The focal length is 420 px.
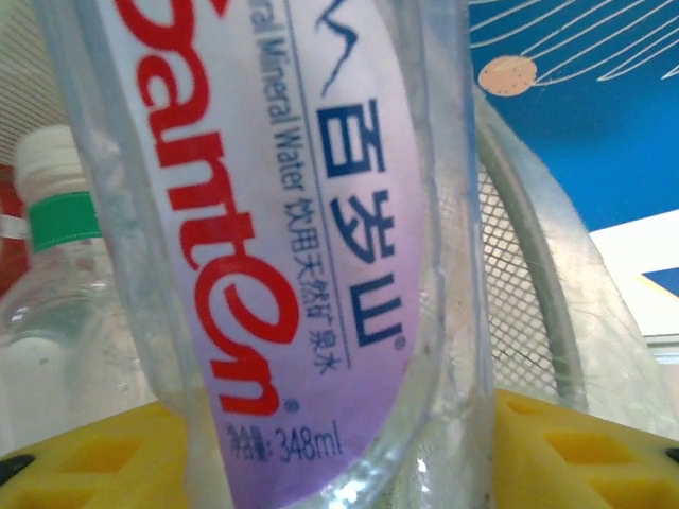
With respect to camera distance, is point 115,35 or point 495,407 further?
point 495,407

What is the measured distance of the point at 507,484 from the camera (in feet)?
0.237

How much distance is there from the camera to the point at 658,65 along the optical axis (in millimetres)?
243

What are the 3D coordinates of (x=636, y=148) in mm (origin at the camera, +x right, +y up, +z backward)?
(221, 78, -308)

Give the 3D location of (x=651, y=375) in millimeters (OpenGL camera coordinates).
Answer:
(84, -33, -111)

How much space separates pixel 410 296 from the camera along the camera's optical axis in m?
0.061

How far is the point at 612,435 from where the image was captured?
0.224 ft

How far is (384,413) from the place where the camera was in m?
0.062

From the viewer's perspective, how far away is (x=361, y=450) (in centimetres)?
6.1

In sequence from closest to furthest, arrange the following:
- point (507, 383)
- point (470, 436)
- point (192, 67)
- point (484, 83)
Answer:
1. point (192, 67)
2. point (470, 436)
3. point (507, 383)
4. point (484, 83)

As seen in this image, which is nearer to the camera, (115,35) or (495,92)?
(115,35)

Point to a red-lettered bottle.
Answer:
(286,244)

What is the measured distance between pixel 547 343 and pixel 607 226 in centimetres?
36.4

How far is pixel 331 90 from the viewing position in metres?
0.052

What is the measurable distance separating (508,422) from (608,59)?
26.0 cm

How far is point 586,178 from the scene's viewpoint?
35.1cm

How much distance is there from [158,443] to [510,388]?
0.099m
